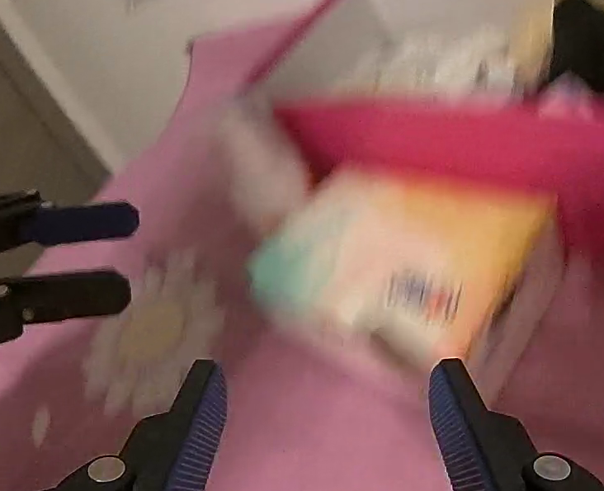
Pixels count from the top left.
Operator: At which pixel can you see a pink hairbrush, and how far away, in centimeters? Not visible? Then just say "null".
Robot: null
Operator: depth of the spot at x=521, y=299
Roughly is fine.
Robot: roughly 19 centimeters
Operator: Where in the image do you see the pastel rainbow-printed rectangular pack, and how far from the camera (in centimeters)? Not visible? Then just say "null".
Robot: x=409, y=271, 20 centimeters
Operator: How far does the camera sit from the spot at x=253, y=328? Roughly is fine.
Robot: roughly 31 centimeters
